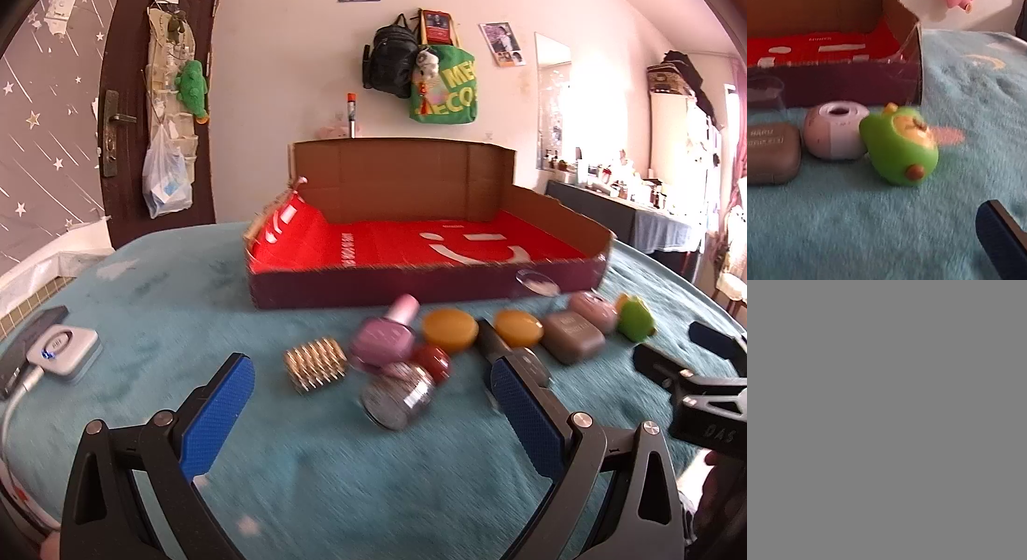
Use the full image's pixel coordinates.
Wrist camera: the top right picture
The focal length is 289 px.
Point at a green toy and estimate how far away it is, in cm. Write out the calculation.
Position in the image: (899, 150)
Edge pixels: (870, 160), (930, 130)
Apparent span = √((930 − 870)² + (160 − 130)²) = 67 px
Physical span ≈ 3.6 cm
Distance = focal length × physical span ÷ apparent span = 289 × 3.6 ÷ 67 = 15.5 cm
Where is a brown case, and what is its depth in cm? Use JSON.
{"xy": [760, 153], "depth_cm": 15.4}
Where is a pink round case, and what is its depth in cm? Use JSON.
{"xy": [834, 136], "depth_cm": 16.6}
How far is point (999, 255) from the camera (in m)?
0.082
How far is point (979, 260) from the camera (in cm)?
10.6
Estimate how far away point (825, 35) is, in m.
0.442
